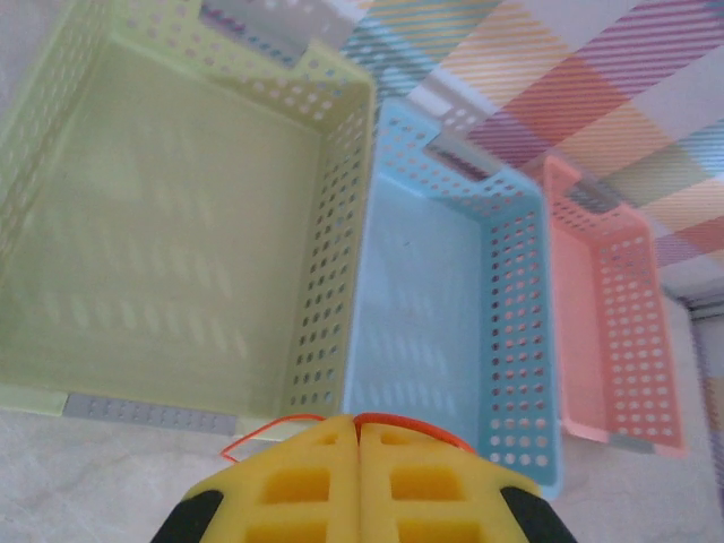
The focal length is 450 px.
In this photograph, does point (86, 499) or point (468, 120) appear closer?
point (86, 499)

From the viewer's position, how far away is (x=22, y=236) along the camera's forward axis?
274mm

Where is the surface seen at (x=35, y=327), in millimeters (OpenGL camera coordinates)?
(-193, -33, -265)

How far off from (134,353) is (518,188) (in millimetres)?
379

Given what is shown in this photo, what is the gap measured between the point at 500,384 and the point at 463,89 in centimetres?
30.1

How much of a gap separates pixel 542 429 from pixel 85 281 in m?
0.367

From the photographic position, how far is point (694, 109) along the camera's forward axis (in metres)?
0.442

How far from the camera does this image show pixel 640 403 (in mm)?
511

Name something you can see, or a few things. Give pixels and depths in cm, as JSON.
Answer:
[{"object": "green basket", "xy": [322, 261], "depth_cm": 34.9}]

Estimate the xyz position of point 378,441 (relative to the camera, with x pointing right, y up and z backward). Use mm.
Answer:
(4, -30, -78)

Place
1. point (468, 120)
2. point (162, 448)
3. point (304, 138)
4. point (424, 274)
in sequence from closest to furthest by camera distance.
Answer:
point (162, 448), point (304, 138), point (424, 274), point (468, 120)

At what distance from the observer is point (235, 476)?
0.067 m

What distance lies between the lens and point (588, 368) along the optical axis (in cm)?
54.6

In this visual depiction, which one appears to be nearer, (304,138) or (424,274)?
(304,138)

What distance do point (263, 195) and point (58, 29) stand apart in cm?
17.1

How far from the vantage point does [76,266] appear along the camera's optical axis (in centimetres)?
28.6

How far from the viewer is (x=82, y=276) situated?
0.285m

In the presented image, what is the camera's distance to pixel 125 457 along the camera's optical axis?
0.272 metres
